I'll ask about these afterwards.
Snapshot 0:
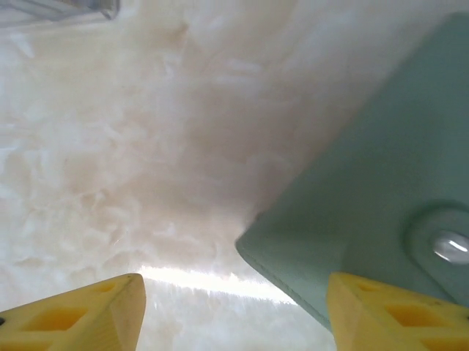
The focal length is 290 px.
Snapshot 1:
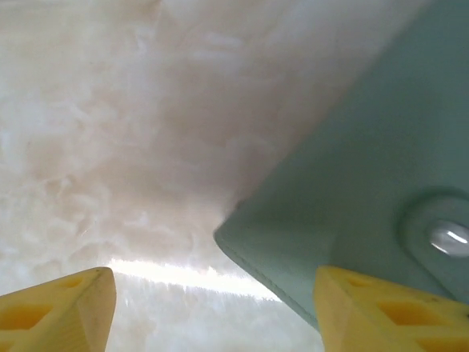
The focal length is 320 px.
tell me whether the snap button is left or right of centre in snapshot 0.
right
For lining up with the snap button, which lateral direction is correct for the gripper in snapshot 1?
right
